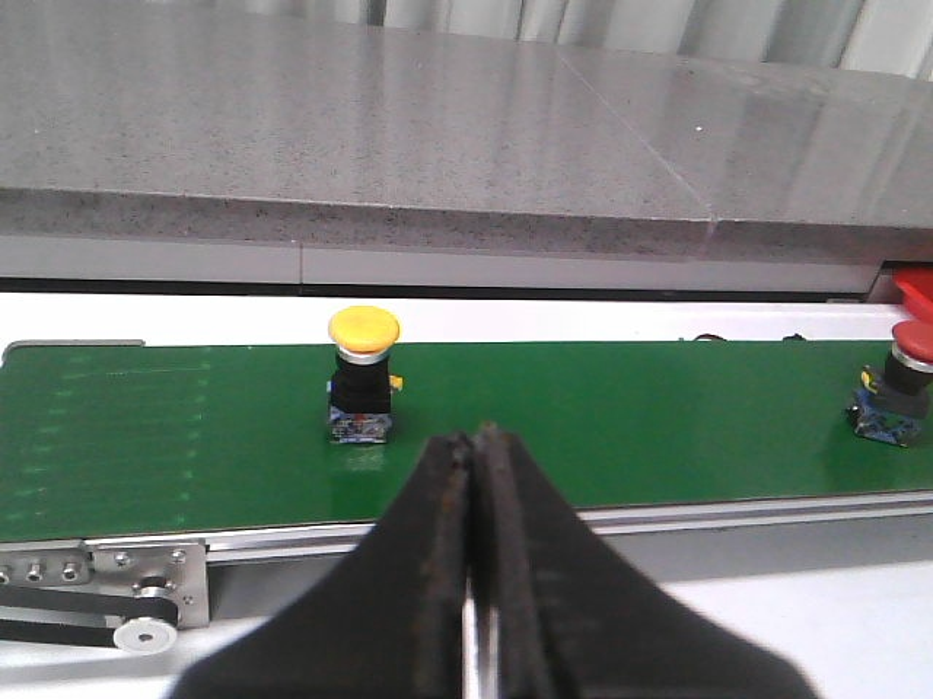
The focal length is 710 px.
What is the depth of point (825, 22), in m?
1.287
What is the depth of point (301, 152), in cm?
67.5
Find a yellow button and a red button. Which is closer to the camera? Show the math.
Yellow button: pixel (360, 328), depth ≈ 38.2 cm
Red button: pixel (911, 334), depth ≈ 44.0 cm
Comparison: 38.2 < 44.0
Closer to the camera: yellow button
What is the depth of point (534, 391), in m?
0.462
